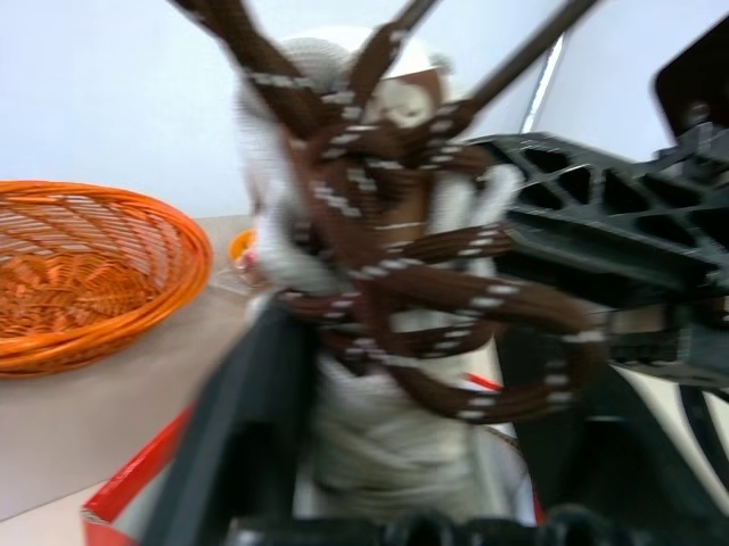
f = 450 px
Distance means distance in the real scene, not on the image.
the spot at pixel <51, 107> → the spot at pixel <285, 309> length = 59 centimeters
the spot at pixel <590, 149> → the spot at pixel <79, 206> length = 48 centimeters
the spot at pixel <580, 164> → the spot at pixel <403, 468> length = 7 centimeters
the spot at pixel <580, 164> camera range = 9 centimeters
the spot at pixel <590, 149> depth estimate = 10 centimeters
